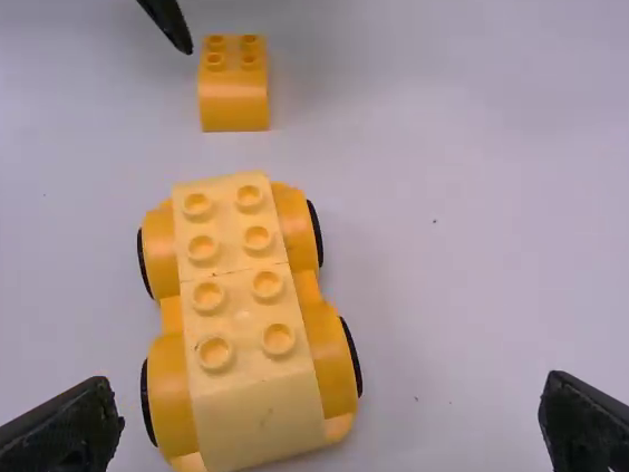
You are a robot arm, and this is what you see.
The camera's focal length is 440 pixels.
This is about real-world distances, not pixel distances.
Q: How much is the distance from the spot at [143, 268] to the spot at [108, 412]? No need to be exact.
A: About 2 inches.
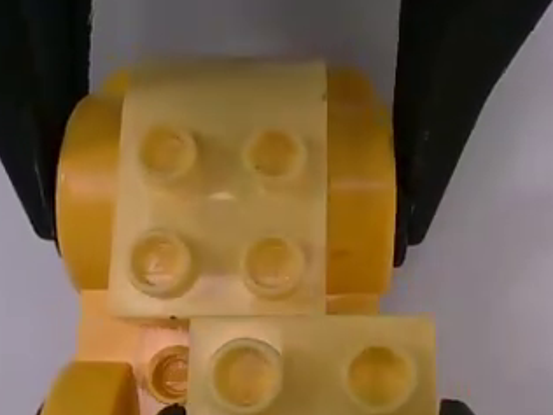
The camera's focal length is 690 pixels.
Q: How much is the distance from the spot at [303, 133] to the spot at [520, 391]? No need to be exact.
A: About 3 inches.
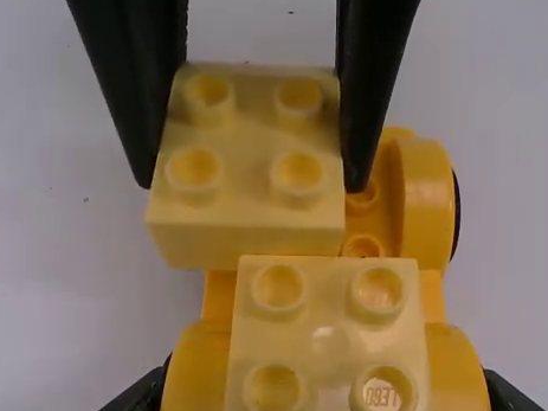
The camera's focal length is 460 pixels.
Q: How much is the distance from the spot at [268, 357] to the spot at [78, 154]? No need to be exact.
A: About 4 inches.
